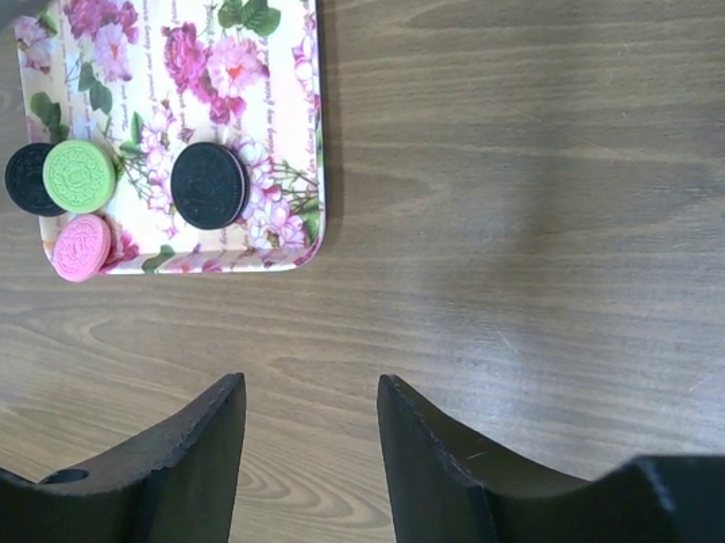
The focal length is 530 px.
If the black round cookie at pixel (208, 178) were picked up and set down at the green round cookie at pixel (77, 172), it would have traveled across the image to the left.
Horizontal move in the image needed to bring the pink round cookie at pixel (83, 246) to the black round cookie at pixel (208, 178): right.
